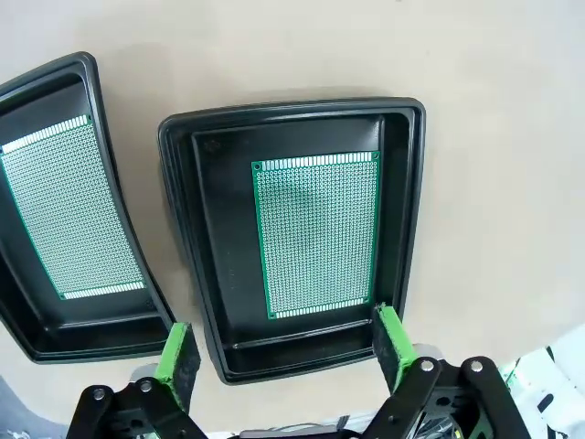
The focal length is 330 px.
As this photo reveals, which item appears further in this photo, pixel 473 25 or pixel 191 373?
pixel 473 25

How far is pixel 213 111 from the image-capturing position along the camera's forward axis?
5.74 inches

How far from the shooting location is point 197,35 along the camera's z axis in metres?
0.148

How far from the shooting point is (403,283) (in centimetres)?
21.3

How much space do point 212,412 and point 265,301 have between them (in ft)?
0.494

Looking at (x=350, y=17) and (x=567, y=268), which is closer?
(x=350, y=17)

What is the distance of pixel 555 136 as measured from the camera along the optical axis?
222mm

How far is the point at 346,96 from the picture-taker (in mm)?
178

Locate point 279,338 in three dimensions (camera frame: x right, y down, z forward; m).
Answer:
(-0.010, 0.090, 0.248)

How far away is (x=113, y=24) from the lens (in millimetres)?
134

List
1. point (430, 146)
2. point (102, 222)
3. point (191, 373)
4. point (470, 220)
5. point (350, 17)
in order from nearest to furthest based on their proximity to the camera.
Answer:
point (191, 373) → point (350, 17) → point (102, 222) → point (430, 146) → point (470, 220)

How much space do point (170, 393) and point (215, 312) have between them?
0.360ft

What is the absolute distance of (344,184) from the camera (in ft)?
0.663

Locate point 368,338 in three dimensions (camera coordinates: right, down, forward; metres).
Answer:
(0.061, 0.091, 0.245)

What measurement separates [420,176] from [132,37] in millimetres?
176

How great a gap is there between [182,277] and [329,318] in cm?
11.7

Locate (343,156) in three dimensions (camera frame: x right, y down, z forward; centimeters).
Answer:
(3.1, -4.0, 19.4)

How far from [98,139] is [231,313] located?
0.148 m

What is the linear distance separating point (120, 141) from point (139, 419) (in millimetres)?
141

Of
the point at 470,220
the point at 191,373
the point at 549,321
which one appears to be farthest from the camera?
the point at 549,321

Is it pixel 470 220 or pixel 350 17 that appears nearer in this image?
pixel 350 17

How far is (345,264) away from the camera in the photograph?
23.0 centimetres

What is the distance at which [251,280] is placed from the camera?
21.9 centimetres
